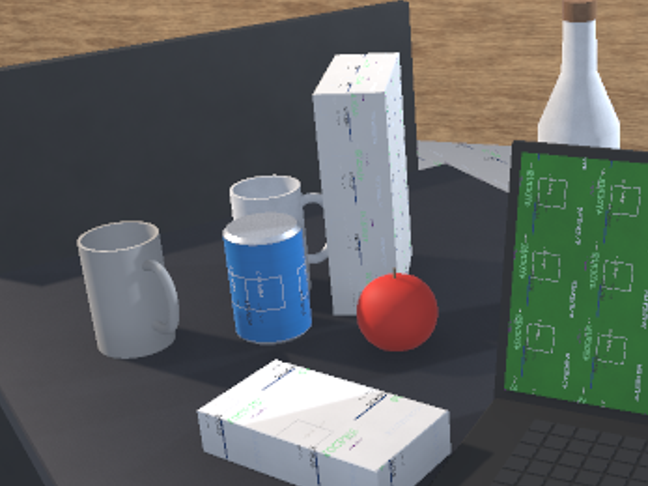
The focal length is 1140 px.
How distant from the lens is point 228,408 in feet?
3.015

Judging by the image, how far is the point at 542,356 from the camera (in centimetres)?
92.2

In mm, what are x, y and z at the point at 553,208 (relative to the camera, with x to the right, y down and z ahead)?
(183, -28, 903)

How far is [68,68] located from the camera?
138.7cm

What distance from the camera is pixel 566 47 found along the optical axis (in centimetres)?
101.1

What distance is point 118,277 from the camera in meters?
1.072

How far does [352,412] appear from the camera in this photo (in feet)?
2.937

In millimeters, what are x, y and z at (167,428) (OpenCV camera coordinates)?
(-132, 157, 977)

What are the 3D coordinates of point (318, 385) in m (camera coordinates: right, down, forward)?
(-0.004, 0.117, 0.939)

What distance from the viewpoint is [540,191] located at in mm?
907

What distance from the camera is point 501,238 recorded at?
129.5 centimetres

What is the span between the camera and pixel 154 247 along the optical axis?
108.4 centimetres
